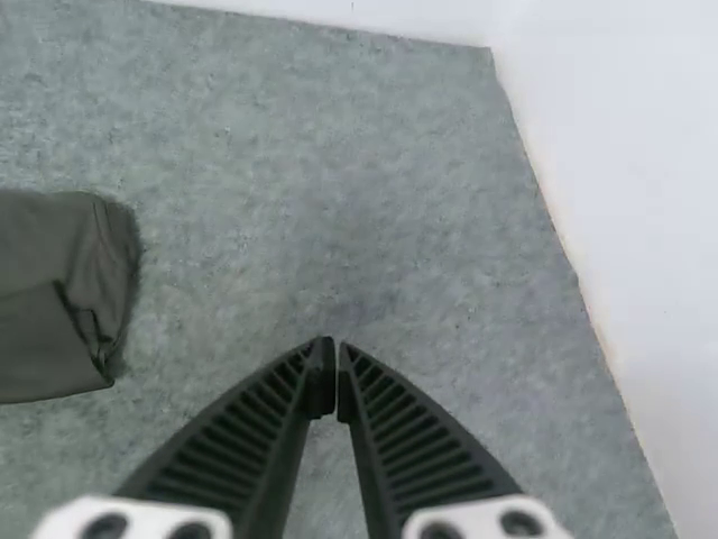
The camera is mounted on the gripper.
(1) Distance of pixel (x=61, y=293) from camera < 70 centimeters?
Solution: yes
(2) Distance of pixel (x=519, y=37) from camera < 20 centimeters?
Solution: no
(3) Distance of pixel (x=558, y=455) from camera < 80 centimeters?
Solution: yes
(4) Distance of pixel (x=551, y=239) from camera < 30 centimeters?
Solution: no
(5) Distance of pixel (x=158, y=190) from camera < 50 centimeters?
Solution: yes
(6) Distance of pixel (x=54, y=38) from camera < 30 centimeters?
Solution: no
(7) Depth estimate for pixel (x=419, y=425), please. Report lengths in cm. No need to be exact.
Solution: 10 centimeters
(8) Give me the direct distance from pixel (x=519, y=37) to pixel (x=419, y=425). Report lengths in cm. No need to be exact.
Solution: 58 centimeters
